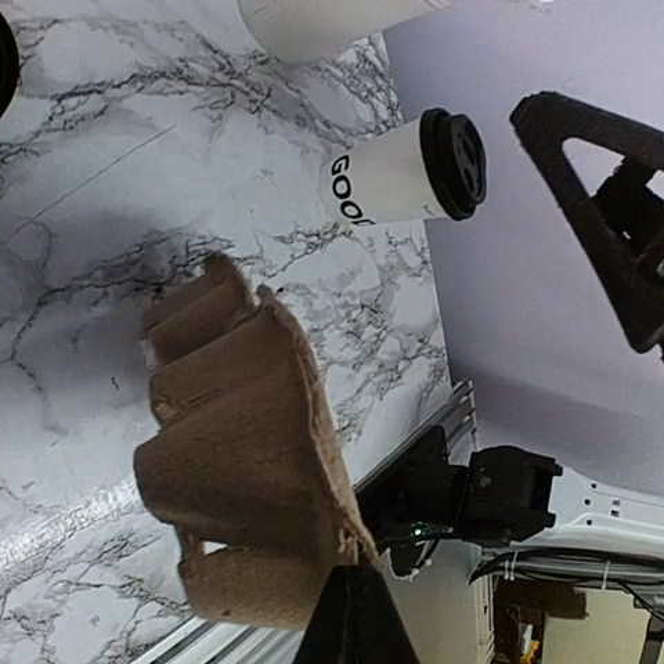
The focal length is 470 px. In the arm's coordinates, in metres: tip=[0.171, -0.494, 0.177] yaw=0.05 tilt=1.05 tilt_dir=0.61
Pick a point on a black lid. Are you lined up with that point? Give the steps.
Black lid: pixel (451, 144)
Spot straight below the gripper: (258, 553)
Gap right in the picture ~ 0.202 m
Gap up in the picture ~ 0.197 m
Picture right, in the arm's axes = (cos(yaw), sin(yaw)) = (cos(0.05), sin(0.05)) = (0.999, 0.050)
Picture up, in the arm's axes = (-sin(yaw), cos(yaw)) = (-0.050, 0.999)
Move = gap right * picture right + gap up * picture up = 0.202 * (0.999, 0.050) + 0.197 * (-0.050, 0.999) = (0.192, 0.207) m
New position = tip + move = (0.171, -0.494) + (0.192, 0.207) = (0.363, -0.287) m
Distance to move = sqrt(0.192**2 + 0.207**2) = 0.282 m
Lined up (within 0.02 m)? 0.282 >= 0.02, so no
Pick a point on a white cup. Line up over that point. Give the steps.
White cup: pixel (418, 172)
Spot straight below the gripper: (258, 553)
Gap right in the picture ~ 0.198 m
Gap up in the picture ~ 0.179 m
Picture right, in the arm's axes = (cos(yaw), sin(yaw)) = (cos(0.05), sin(0.05)) = (0.999, 0.050)
Picture up, in the arm's axes = (-sin(yaw), cos(yaw)) = (-0.050, 0.999)
Move = gap right * picture right + gap up * picture up = 0.198 * (0.999, 0.050) + 0.179 * (-0.050, 0.999) = (0.189, 0.189) m
New position = tip + move = (0.171, -0.494) + (0.189, 0.189) = (0.360, -0.305) m
Distance to move = sqrt(0.189**2 + 0.189**2) = 0.267 m
Lined up before the move (within 0.02 m)? 0.267 >= 0.02, so no
